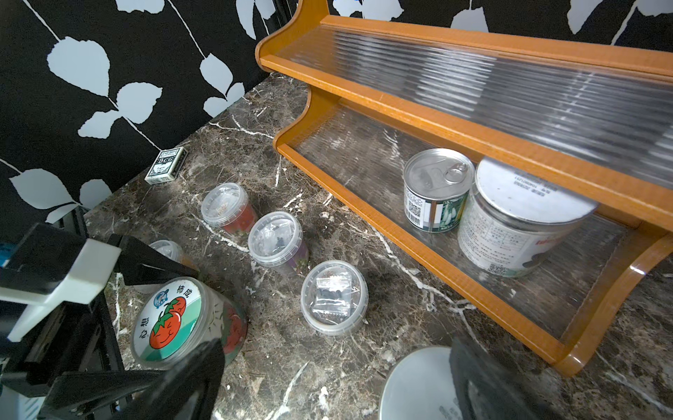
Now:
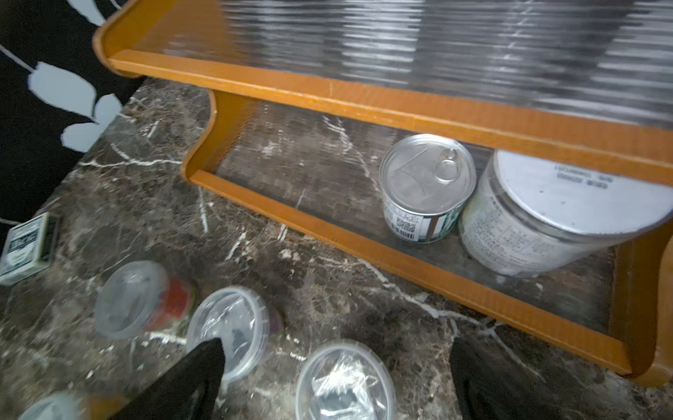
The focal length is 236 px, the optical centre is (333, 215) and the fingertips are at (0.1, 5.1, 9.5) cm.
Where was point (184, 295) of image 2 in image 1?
[251, 217]
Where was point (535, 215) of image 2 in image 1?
[489, 202]
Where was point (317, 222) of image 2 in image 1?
[354, 197]
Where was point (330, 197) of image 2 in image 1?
[370, 185]
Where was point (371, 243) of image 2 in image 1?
[387, 220]
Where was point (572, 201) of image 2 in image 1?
[516, 198]
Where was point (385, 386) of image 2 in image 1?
[361, 296]
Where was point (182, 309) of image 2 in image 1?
[247, 225]
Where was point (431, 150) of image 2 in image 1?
[448, 161]
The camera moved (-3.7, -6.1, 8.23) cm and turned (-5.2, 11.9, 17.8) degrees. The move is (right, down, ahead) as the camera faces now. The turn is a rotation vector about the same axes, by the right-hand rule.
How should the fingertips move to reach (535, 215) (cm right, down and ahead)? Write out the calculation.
Same point in image 1: (489, 202)
Lens distortion: small
Without the rotation = (489, 202) rotated by (5.2, -11.9, -17.8) degrees = (416, 147)
Shift in x = 416 - 535 = -119 px
Pixels from centre = 416 - 333 = 83 px
Depth = (focal length * move right - pixels from centre * move ahead) / shift = (236 * (-3.7) - 83 * 8.23) / (-119) = (-873.2 - 683.09) / (-119) = -1556.29 / (-119) = 13.1 cm
Right of the camera = (x - centre x) * depth / focal length = (535 - 333) * 13.1 / 236 = 11.2 cm
Down from the camera = (y - centre y) * depth / focal length = (215 - 215) * 13.1 / 236 = 0.0 cm
From the fingertips = (right, down, depth) - fingertips = (11.2, 0.0, 13.1) - (0.1, 5.1, 9.5) = (11.1, -5.1, 3.6) cm
Between the fingers? no
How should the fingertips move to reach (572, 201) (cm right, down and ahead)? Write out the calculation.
Same point in image 1: (516, 198)
Lens distortion: small
Without the rotation = (516, 198) rotated by (5.2, -11.9, -17.8) degrees = (436, 137)
Shift in x = 436 - 572 = -136 px
Pixels from centre = 436 - 333 = 103 px
Depth = (focal length * move right - pixels from centre * move ahead) / shift = (236 * (-3.7) - 103 * 8.23) / (-136) = (-873.2 - 847.69) / (-136) = -1720.89 / (-136) = 12.7 cm
Right of the camera = (x - centre x) * depth / focal length = (572 - 333) * 12.7 / 236 = 12.9 cm
Down from the camera = (y - centre y) * depth / focal length = (201 - 215) * 12.7 / 236 = -0.8 cm
From the fingertips = (right, down, depth) - fingertips = (12.9, -0.8, 12.7) - (0.1, 5.1, 9.5) = (12.8, -5.9, 3.2) cm
Between the fingers? no
